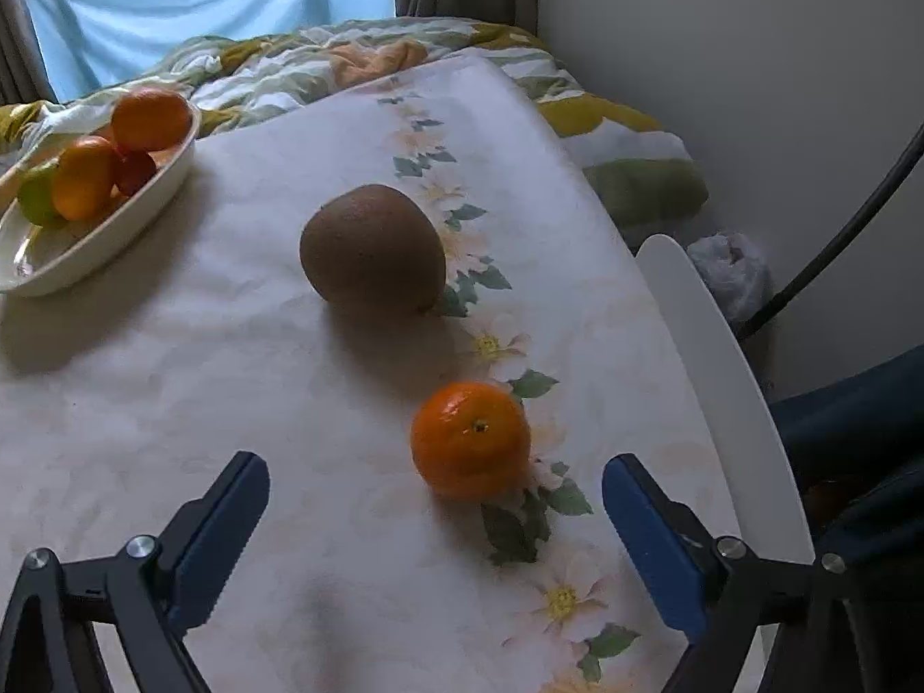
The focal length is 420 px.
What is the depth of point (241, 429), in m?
0.147
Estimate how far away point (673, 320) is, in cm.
14.9
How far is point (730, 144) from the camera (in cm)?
51.8
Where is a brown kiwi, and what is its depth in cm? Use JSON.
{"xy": [369, 251], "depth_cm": 14.8}
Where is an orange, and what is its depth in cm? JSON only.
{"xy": [471, 434], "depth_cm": 11.6}
